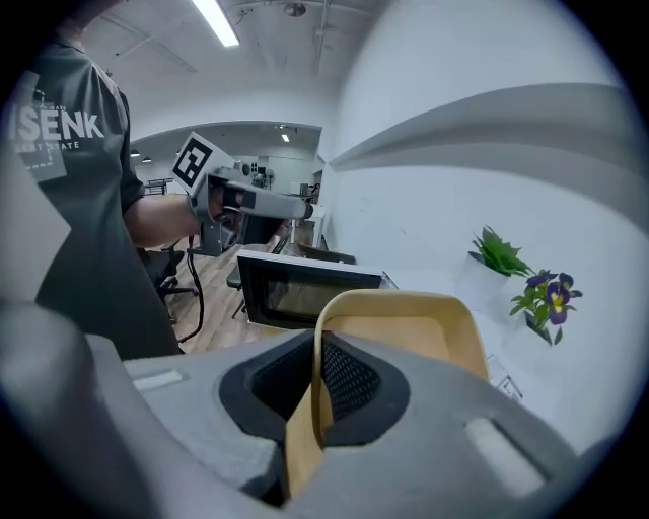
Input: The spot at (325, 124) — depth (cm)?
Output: About 223.3cm.
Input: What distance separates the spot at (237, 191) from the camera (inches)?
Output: Roughly 6.3in from the viewpoint.
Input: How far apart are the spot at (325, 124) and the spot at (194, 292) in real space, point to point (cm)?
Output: Straight line: 321.4cm.
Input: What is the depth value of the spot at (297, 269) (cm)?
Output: The camera is 34.8cm from the spot at (297, 269).
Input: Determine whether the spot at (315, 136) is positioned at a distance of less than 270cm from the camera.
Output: No
